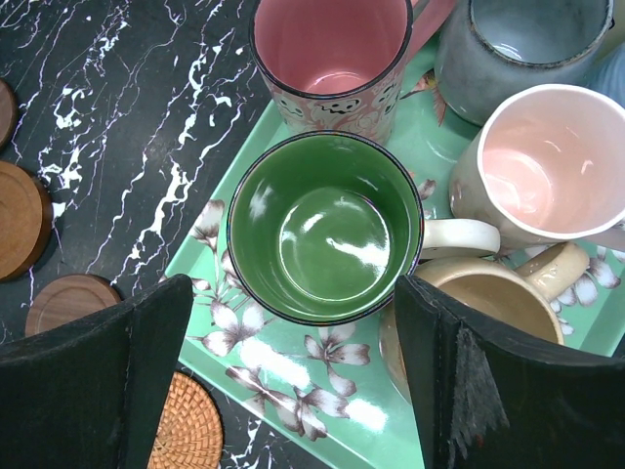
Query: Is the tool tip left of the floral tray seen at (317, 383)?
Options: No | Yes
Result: Yes
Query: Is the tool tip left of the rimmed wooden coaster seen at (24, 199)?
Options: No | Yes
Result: No
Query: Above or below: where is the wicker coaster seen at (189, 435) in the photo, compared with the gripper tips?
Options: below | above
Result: below
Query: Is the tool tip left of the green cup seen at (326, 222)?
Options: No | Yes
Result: Yes
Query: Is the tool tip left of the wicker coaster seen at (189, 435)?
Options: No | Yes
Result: No
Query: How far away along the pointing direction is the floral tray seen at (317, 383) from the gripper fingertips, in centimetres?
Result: 1.9cm
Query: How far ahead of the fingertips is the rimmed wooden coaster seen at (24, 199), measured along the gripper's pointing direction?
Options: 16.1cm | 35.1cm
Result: 16.1cm
